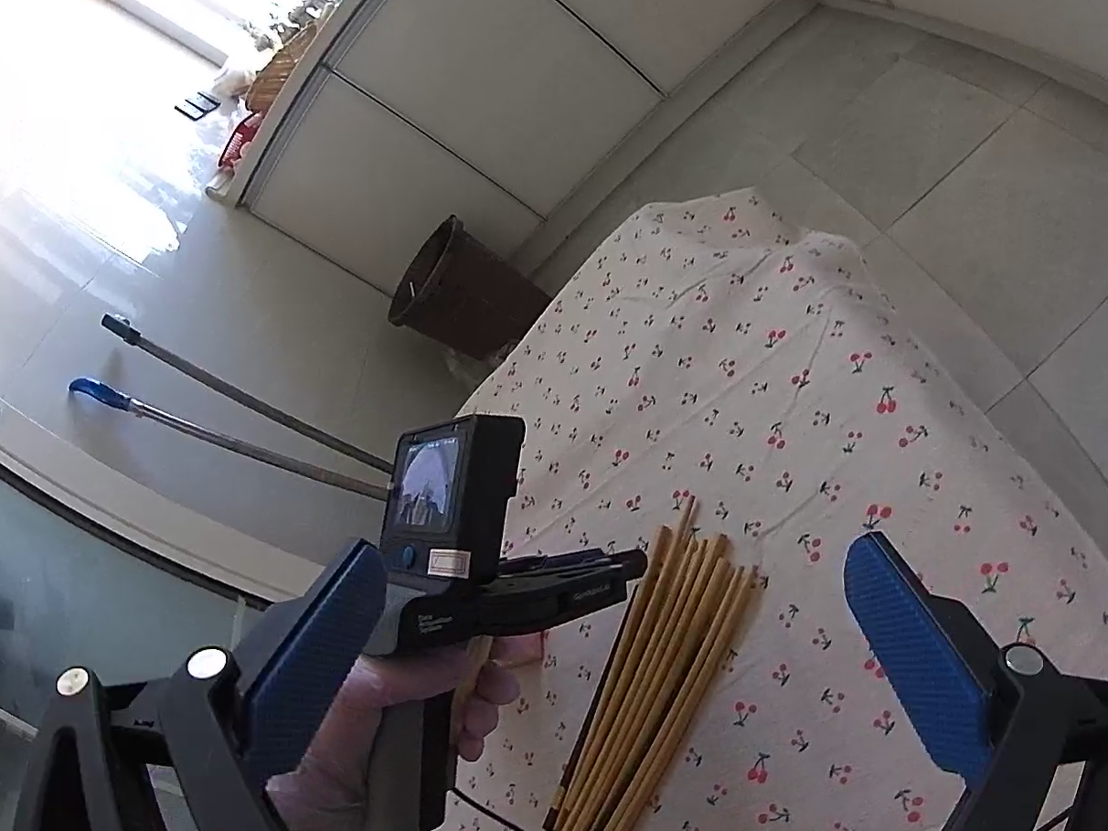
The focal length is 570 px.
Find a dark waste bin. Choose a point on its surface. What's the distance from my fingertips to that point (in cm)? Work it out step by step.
Where the fingertips would meet: at (620, 541), depth: about 12.9 cm
Dark waste bin: at (461, 294), depth: about 107.6 cm
Forward = object depth - fingertip depth = 107.6 - 12.9 = 94.7 cm
Right of the fingertips: about -30.6 cm
Down from the fingertips: about -21.7 cm
Distance = sqrt(forward^2 + right^2 + down^2) = sqrt(94.7^2 + (-30.6)^2 + (-21.7)^2) = 101.9 cm
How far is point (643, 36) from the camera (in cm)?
103.6
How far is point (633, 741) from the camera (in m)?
0.304
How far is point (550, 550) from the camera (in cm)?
45.9
